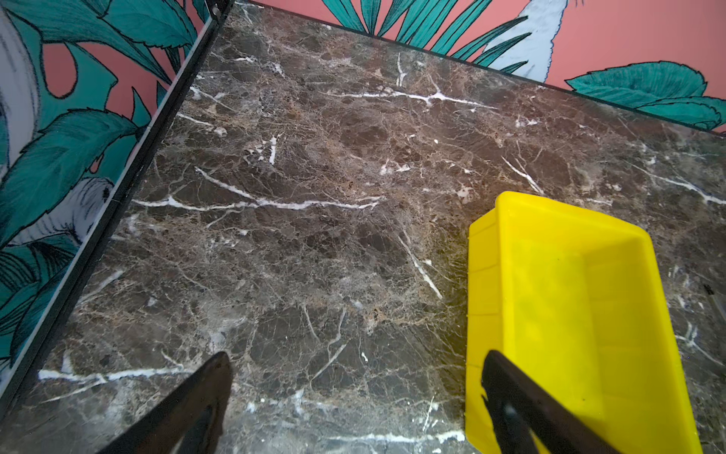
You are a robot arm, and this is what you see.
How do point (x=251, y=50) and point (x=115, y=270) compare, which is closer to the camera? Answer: Point (x=115, y=270).
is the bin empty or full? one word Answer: Empty
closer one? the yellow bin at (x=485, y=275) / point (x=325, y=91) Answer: The yellow bin at (x=485, y=275).
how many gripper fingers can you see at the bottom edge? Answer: two dark ones
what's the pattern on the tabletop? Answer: It's brown marble with white veins running through it.
